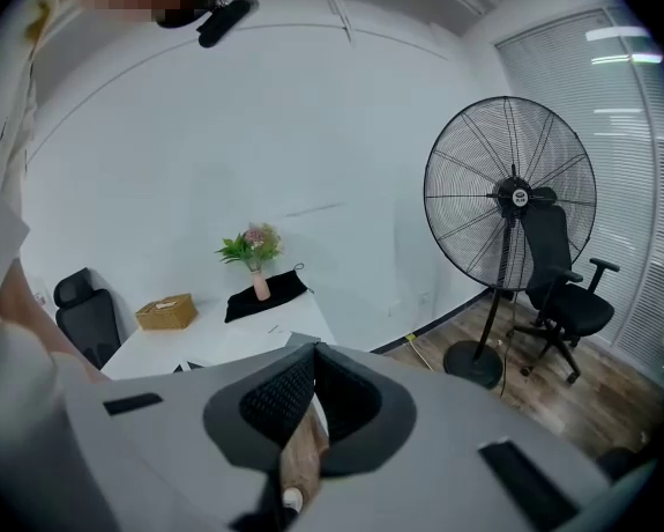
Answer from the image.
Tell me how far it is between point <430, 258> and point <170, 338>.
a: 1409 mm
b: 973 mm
a
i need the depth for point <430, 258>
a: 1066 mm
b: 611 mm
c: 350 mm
a
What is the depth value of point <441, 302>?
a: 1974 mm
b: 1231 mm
b
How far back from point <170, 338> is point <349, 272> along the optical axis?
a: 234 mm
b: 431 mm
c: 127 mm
b
